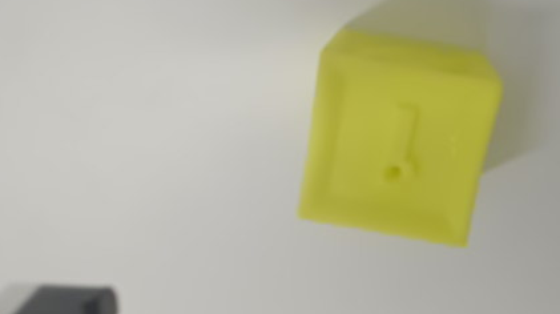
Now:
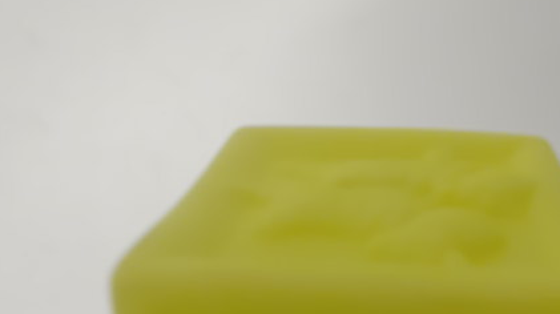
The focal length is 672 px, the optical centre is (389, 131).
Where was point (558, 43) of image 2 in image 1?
out of view
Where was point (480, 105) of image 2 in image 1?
[504, 209]
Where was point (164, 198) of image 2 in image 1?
[36, 282]
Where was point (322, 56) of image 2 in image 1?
[288, 112]
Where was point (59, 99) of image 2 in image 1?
out of view
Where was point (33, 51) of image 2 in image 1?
out of view
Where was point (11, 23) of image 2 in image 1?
out of view
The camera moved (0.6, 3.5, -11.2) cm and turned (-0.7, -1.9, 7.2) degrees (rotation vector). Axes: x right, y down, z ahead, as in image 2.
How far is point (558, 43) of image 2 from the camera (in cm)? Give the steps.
Same point in image 1: out of view, so can't triangulate
Depth by eye ~ 36.2 cm
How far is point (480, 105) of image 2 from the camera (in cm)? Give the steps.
Same point in image 1: (504, 209)
Lens distortion: small
With the camera's turn undone = (504, 209) rotated by (0.7, 1.9, -7.2) degrees = (535, 185)
Parallax in y = 185 - 105 = 80 px
Pixels from centre = 185 - 131 = 54 px
Depth = (focal length * move down - pixels from centre * move ahead) / parallax = (672 * 3.5 - 54 * (-11.2)) / 80 = (2352 - (-604.8)) / 80 = 2956.8 / 80 = 37.0 cm
